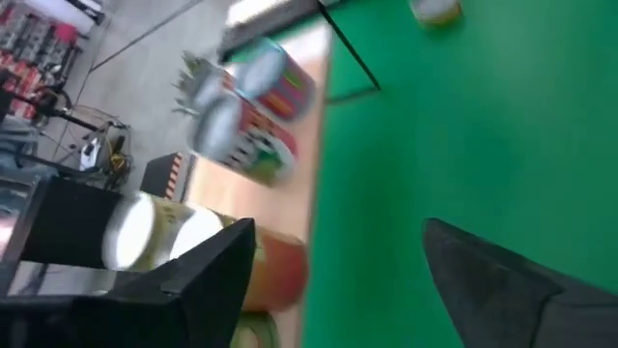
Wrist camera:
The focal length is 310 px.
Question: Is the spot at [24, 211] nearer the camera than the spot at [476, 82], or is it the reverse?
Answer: spot at [476, 82]

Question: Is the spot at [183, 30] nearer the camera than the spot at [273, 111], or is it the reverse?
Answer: spot at [273, 111]

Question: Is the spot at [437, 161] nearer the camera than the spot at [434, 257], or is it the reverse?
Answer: spot at [434, 257]

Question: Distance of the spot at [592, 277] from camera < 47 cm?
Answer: yes

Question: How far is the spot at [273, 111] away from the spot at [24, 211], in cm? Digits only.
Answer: 259.1

